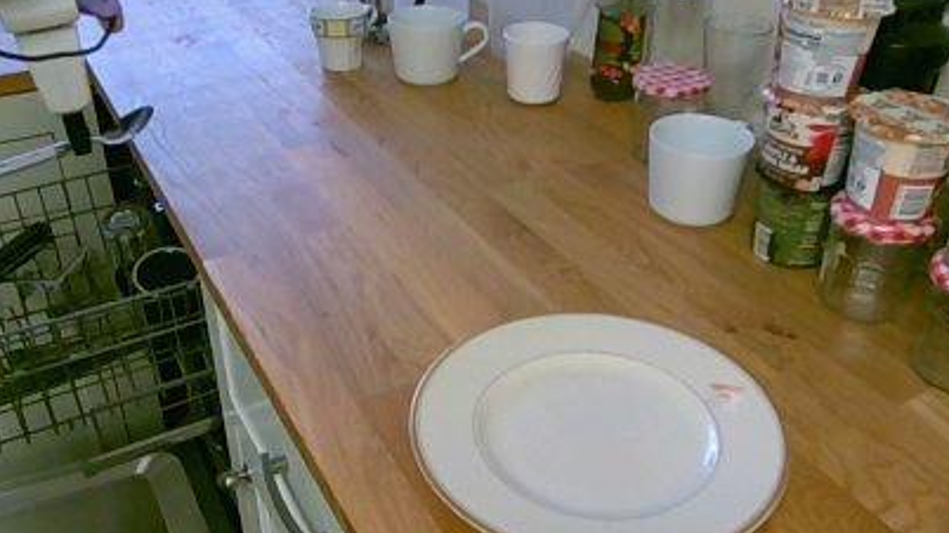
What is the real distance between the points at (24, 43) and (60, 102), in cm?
5.7
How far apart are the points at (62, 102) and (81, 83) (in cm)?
2.4
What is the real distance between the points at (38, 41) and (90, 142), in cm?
17.6
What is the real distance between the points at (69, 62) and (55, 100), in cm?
3.8
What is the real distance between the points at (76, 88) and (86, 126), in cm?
12.4
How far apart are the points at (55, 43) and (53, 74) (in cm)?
2.7
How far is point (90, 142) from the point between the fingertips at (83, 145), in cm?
1.4
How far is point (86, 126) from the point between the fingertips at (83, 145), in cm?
3.3
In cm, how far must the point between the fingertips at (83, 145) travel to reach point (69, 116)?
4.9
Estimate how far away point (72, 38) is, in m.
0.79
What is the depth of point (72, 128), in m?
0.92
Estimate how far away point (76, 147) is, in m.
0.94
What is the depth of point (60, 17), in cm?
78.0
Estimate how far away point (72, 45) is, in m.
0.79
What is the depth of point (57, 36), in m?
0.79
